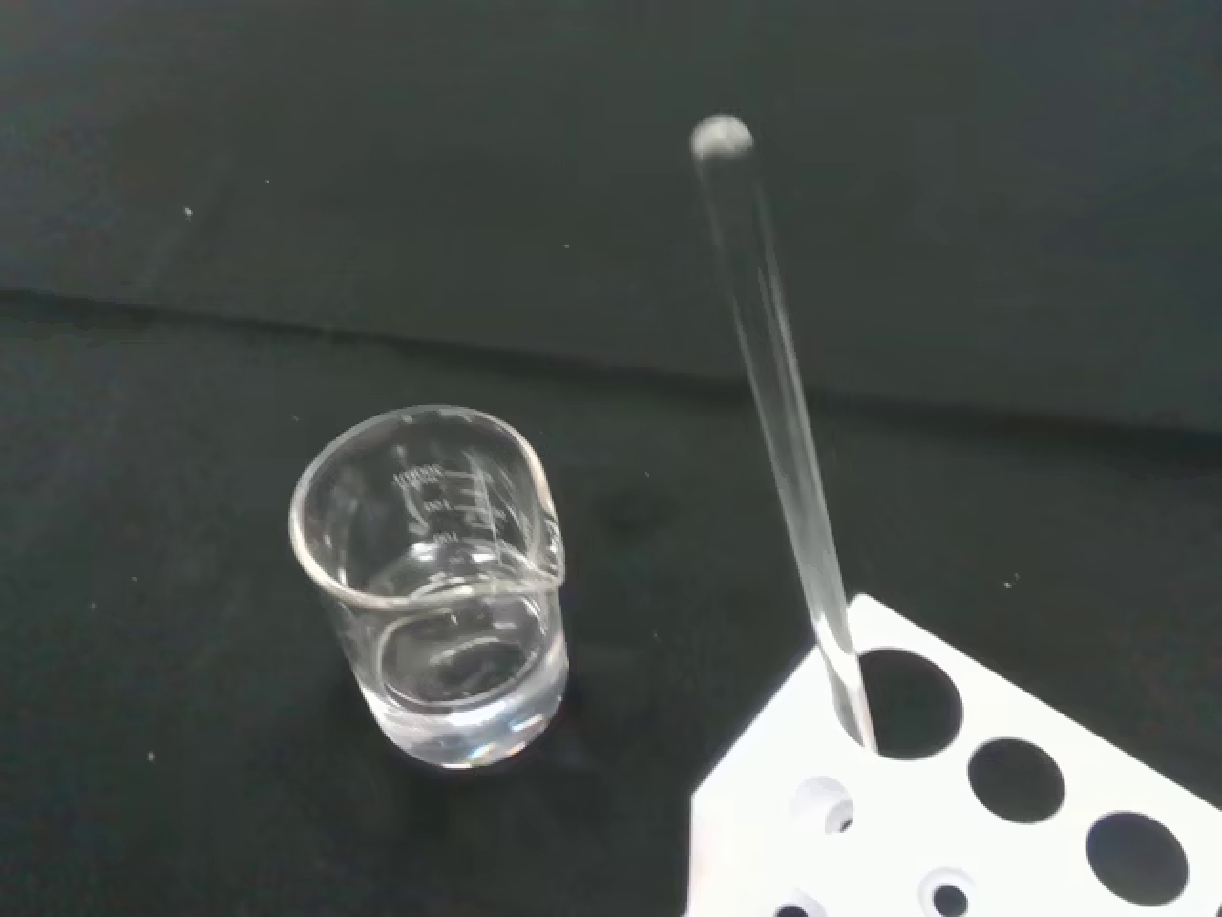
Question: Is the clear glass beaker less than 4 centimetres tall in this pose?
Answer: no

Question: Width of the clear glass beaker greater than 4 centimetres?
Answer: yes

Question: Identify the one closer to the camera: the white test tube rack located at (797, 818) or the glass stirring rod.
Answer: the glass stirring rod

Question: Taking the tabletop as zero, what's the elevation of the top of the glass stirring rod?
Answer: 24.5 centimetres

